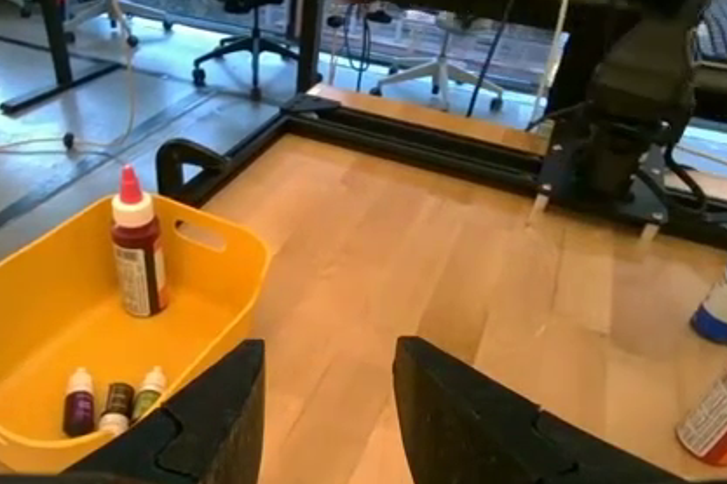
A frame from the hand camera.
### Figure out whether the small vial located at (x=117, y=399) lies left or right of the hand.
Left, that's it.

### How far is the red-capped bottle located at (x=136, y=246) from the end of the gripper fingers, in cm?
approx 31.3 cm

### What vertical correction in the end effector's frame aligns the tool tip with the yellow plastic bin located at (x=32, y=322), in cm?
It's 11.5 cm down.

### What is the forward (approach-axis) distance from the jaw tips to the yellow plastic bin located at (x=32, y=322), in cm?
About 25.5 cm along the axis.

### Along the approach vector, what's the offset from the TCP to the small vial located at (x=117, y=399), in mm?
Around 211 mm forward.

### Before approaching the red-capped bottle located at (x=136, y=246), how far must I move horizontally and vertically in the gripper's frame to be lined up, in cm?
It's 11.5 cm left and 6.8 cm down in the gripper's frame.

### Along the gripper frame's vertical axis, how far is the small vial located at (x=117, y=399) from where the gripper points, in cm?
For the arm to point straight at the small vial located at (x=117, y=399), its up/down shift in the tool frame is 14.7 cm down.

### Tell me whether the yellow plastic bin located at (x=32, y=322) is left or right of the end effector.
From what I can see, left.

